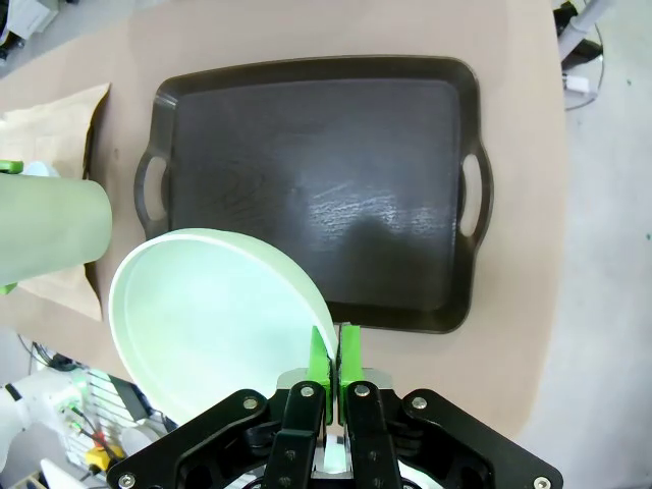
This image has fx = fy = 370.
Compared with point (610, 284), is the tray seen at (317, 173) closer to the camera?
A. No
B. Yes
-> B
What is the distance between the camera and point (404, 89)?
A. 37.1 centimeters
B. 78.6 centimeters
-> A
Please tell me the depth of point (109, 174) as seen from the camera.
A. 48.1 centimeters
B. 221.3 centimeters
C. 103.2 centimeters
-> A
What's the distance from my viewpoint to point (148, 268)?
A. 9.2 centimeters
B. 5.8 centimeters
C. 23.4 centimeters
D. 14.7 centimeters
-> D
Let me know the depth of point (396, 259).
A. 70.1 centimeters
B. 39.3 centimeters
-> B
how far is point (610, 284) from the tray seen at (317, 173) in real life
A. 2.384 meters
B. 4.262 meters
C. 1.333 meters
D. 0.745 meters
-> C
